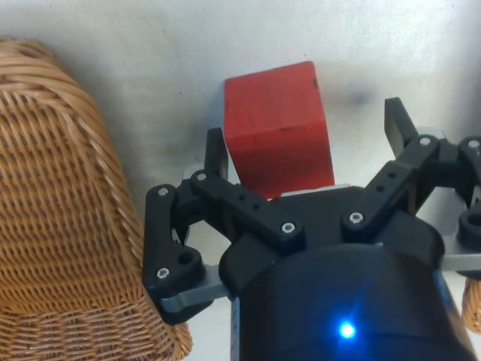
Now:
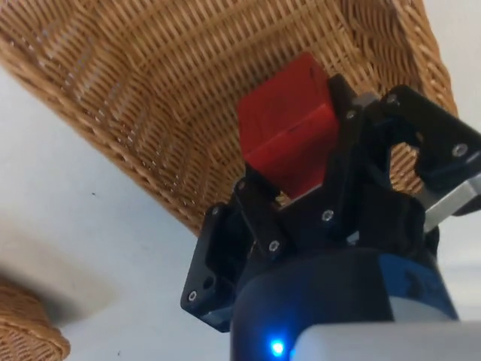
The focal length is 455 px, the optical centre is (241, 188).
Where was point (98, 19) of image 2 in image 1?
out of view
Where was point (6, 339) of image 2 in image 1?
[84, 318]
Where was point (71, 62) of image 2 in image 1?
out of view
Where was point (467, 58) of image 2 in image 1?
out of view
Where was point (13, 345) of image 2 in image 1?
[94, 329]
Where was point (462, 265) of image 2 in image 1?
out of view
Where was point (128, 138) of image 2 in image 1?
out of view
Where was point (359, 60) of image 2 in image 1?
out of view
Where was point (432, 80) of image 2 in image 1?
out of view
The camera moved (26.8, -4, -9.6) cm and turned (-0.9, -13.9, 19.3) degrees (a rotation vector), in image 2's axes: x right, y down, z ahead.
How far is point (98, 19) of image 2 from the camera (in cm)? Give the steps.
Same point in image 1: out of view, so can't triangulate
Estimated depth ≈ 27.7 cm
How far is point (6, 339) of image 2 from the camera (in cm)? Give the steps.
Same point in image 1: (84, 318)
Lens distortion: small
Without the rotation = (84, 318) rotated by (0.9, 13.9, -19.3) degrees = (246, 330)
Parallax in x = 246 - 6 = 240 px
Pixels from centre = 246 - 241 = 5 px
Depth = (focal length · move right - pixels from centre · move ahead) / parallax = (455 · 26.8 - 5 · (-9.6)) / 240 = (12194 - (-48)) / 240 = 12242 / 240 = 51.0 cm
